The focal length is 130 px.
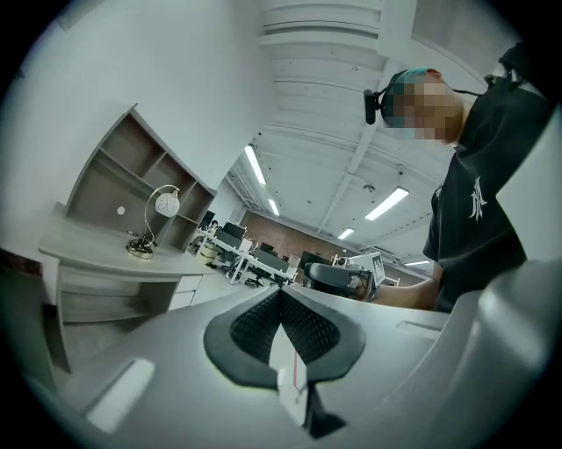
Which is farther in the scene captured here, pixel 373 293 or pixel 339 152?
pixel 339 152

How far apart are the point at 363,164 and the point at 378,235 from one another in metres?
3.142

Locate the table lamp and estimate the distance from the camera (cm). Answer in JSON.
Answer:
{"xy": [165, 203], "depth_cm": 55.8}

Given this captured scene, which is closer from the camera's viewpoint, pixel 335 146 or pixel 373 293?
pixel 373 293

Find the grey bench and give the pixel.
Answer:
(89, 247)

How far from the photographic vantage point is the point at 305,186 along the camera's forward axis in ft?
10.957

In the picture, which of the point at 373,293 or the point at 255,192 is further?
the point at 255,192

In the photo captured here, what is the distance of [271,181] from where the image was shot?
150.59 inches

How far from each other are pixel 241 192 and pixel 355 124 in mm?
4336

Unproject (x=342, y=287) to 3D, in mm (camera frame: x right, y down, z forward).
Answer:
(106, 113, 205)

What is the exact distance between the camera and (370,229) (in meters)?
3.847

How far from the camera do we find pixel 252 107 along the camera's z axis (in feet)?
3.845

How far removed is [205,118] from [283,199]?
394.3cm

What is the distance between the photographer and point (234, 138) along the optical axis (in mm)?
1183

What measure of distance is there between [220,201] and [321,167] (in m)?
3.810

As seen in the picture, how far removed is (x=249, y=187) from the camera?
4.568 meters

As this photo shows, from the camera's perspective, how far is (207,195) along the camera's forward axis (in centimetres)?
110.0

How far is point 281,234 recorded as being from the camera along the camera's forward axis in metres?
5.193

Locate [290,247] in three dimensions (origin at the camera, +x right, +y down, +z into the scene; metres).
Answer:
(0.351, 0.987, 5.035)
